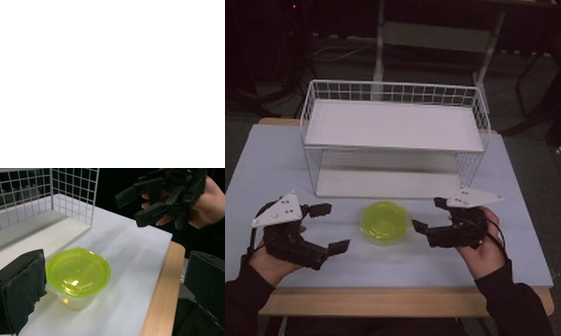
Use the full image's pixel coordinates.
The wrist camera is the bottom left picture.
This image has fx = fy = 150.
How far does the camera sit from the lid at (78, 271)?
25.6cm.

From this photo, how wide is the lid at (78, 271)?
10.0cm.

